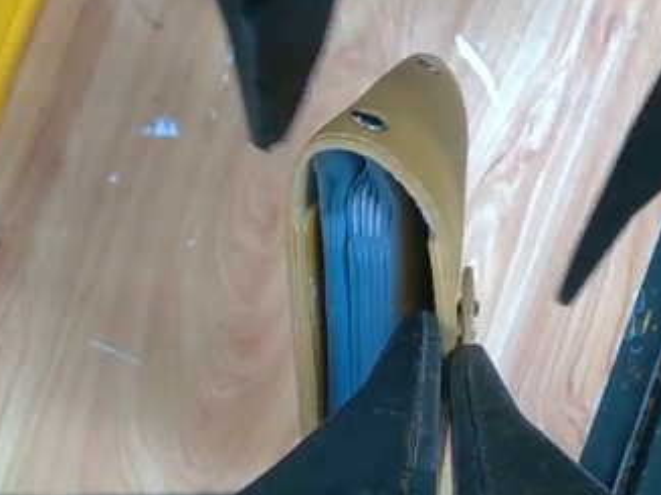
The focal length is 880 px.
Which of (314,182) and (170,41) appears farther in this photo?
(170,41)

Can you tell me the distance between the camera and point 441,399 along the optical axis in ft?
0.391

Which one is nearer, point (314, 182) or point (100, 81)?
point (314, 182)

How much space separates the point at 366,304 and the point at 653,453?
30.8 cm

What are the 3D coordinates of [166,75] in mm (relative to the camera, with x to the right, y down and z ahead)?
(-65, -70, 368)

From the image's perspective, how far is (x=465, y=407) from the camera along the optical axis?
0.108 meters

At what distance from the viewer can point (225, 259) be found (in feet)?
1.228

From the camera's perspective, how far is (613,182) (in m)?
0.163

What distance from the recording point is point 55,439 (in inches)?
14.56

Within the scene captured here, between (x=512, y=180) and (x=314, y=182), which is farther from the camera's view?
(x=512, y=180)

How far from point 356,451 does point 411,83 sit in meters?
0.106

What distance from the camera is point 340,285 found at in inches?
5.73

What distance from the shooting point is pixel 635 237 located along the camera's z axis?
396 millimetres

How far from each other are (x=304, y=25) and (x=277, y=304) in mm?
184

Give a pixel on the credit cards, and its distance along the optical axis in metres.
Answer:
[356,265], 0.145 metres

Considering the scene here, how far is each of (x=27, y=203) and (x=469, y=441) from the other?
0.992 feet

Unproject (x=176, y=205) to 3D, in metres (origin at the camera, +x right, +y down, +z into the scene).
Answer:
(-0.061, -0.017, 0.371)

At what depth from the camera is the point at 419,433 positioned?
0.330ft
